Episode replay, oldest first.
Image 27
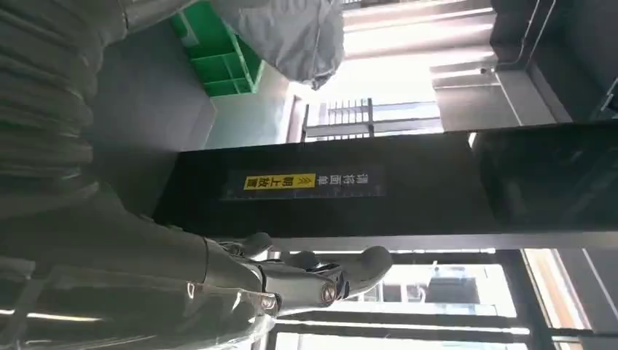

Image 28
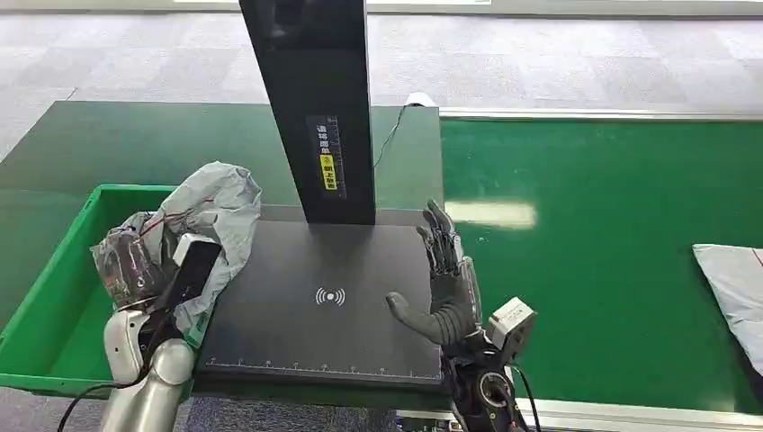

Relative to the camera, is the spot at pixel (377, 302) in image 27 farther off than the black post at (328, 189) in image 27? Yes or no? Yes
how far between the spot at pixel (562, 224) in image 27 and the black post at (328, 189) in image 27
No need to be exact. Close to 0.2 metres.
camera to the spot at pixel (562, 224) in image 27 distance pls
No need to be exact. That's 0.3 metres.
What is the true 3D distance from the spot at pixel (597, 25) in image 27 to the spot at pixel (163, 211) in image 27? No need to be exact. Approximately 3.3 metres.
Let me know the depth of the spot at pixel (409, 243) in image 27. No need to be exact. 0.3 metres.
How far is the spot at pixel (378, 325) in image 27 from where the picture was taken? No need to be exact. The spot at pixel (378, 325) in image 27 sits about 2.3 metres away.
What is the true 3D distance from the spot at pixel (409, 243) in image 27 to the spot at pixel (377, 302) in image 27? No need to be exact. About 2.3 metres.
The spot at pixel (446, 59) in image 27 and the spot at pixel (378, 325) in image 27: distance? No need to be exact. Estimated: 2.5 metres.
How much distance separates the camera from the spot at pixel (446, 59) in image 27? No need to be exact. It's roughly 3.0 metres from the lens.
